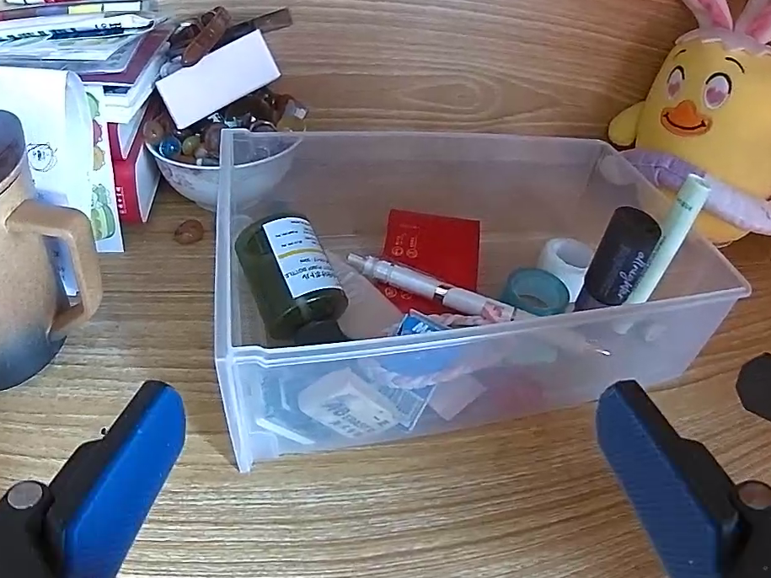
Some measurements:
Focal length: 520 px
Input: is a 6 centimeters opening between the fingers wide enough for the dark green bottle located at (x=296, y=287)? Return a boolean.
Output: true
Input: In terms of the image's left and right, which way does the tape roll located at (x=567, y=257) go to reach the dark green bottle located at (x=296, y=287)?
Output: left
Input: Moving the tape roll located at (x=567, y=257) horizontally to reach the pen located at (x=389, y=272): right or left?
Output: left
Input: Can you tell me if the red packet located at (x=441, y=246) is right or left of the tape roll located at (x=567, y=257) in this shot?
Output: left
